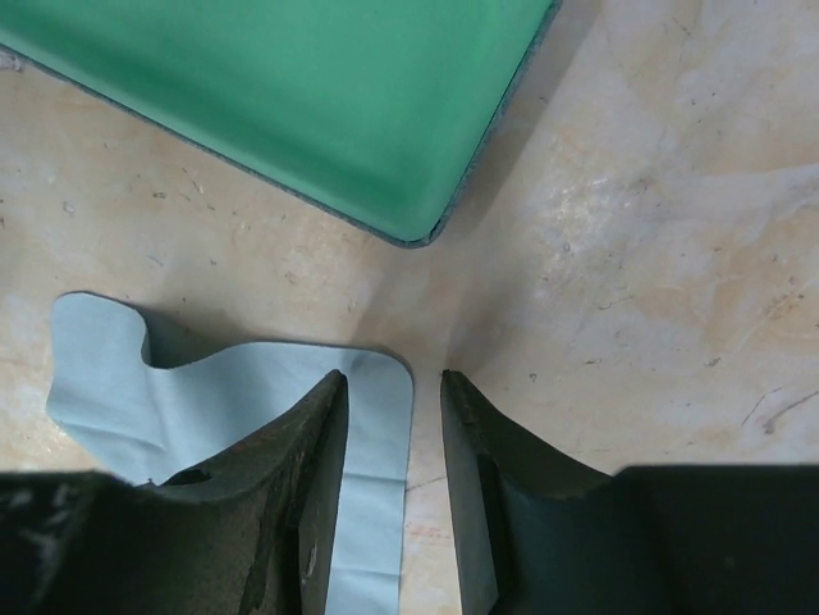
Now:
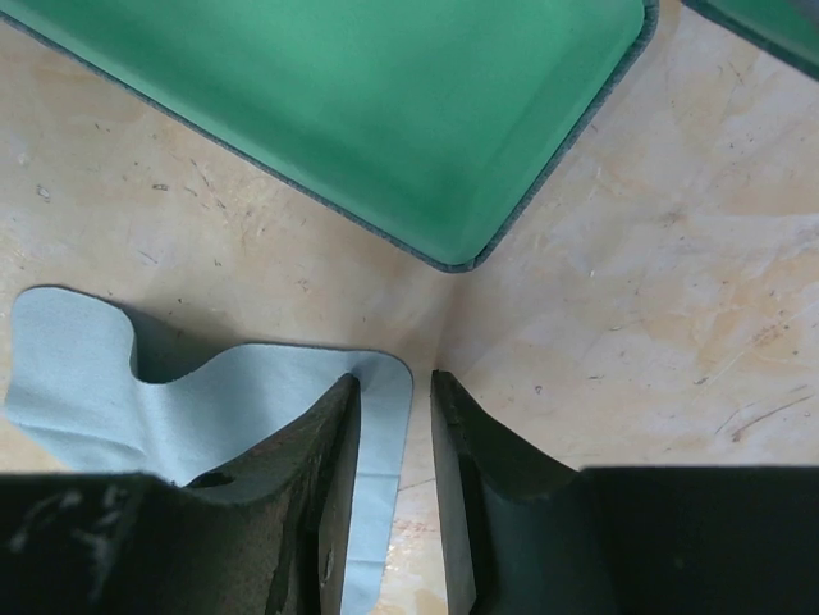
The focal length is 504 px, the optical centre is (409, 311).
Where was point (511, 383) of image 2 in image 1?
[503, 371]
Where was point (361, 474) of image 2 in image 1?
[366, 478]
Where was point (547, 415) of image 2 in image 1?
[547, 406]
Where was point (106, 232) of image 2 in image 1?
[119, 240]
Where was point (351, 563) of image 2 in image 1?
[363, 574]
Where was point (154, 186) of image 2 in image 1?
[154, 194]
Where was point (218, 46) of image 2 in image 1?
[193, 64]
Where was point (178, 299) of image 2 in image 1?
[183, 298]
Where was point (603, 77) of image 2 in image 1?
[526, 41]
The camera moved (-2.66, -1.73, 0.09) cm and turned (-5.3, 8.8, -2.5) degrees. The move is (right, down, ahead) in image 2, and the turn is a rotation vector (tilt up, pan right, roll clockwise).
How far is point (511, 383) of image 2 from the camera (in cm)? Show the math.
Same point in image 1: (503, 371)
Lens distortion: small
Without the rotation = (503, 371) rotated by (5.3, -8.8, 2.5) degrees = (423, 326)
Parallax in x = 423 - 511 = -88 px
Pixels from centre = 423 - 409 = 14 px
Depth = (focal length * move right - pixels from centre * move ahead) / parallax = (504 * (-2.66) - 14 * 0.09) / (-88) = (-1340.64 - 1.26) / (-88) = -1341.9 / (-88) = 15.2 cm
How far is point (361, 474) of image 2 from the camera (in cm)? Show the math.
Same point in image 1: (366, 478)
Lens distortion: small
Without the rotation = (366, 478) rotated by (5.3, -8.8, 2.5) degrees = (282, 428)
Parallax in x = 282 - 361 = -79 px
Pixels from centre = 282 - 409 = -127 px
Depth = (focal length * move right - pixels from centre * move ahead) / parallax = (504 * (-2.66) - (-127) * 0.09) / (-79) = (-1340.64 - (-11.43)) / (-79) = -1329.21 / (-79) = 16.8 cm
